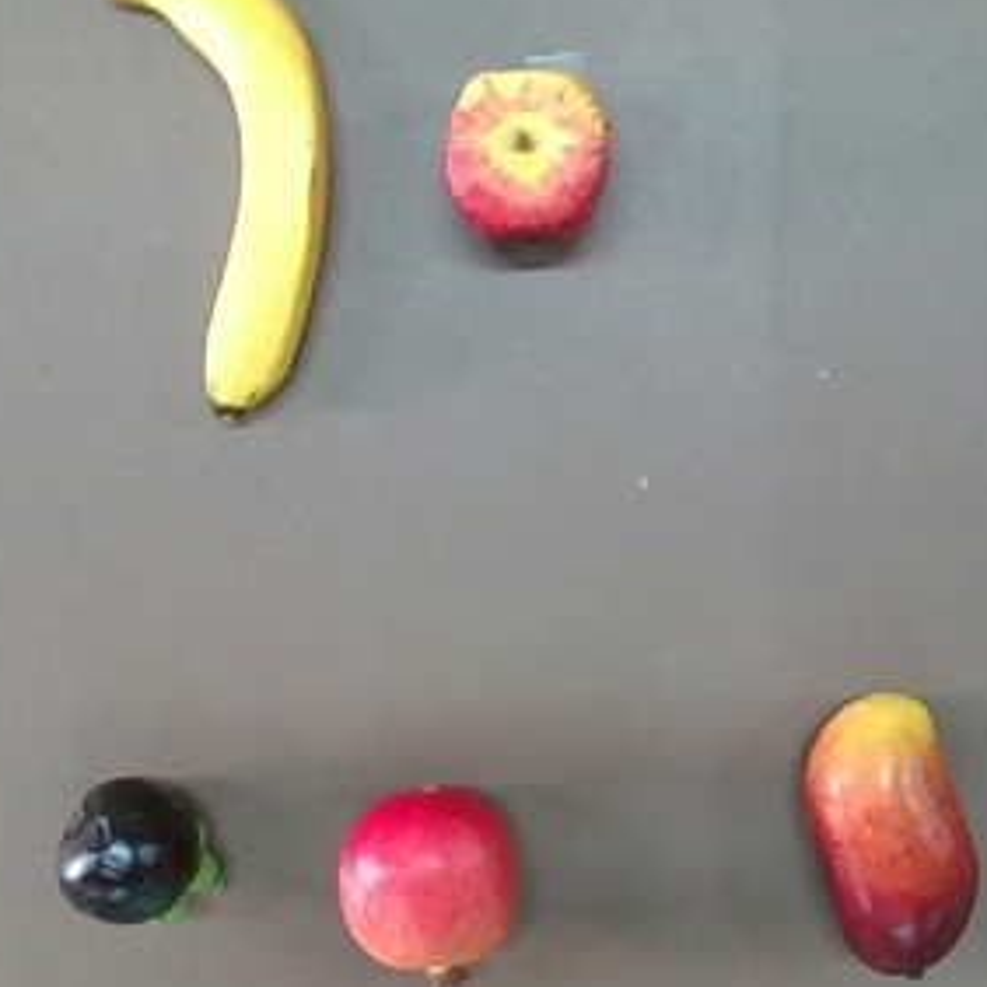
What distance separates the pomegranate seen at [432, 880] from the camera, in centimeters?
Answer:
55.4 cm
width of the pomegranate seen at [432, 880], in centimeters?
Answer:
7.6 cm
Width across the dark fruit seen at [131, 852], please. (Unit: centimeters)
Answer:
6.6 cm
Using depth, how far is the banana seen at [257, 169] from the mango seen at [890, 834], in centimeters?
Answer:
37.3 cm
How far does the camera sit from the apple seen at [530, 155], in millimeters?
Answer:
513 mm
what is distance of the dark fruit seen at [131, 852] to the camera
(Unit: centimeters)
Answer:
56.8 cm
